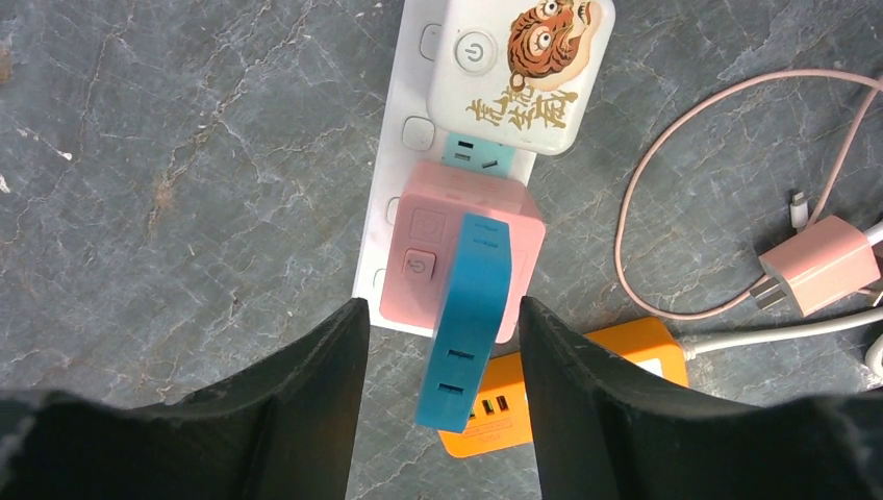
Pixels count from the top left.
If the camera may only move in a straight line, which of the blue slab-shaped plug adapter at (468, 314) or the long white power strip is the shorter trip to bump?
the blue slab-shaped plug adapter
If someone wrongly assumed the long white power strip and the blue slab-shaped plug adapter at (468, 314) were equally far from the camera, would they overestimate or underestimate how big the long white power strip is compared with the blue slab-shaped plug adapter at (468, 314)?
underestimate
Counting pixel rows from the top of the image, which of the blue slab-shaped plug adapter at (468, 314) or the long white power strip has the lower row index?
the long white power strip
Discarding the one that sits lower in the picture, which of the long white power strip or the blue slab-shaped plug adapter at (468, 314) is kept?
the long white power strip
